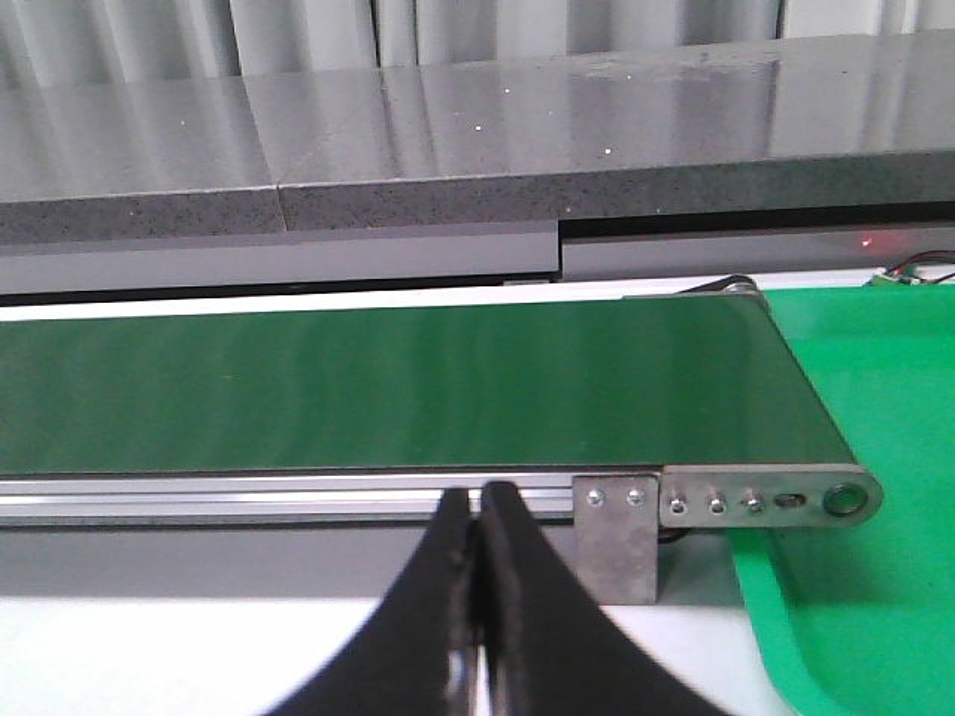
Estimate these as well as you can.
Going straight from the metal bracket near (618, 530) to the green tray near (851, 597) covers 10cm.
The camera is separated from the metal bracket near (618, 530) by 30cm.
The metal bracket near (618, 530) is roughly 3cm across.
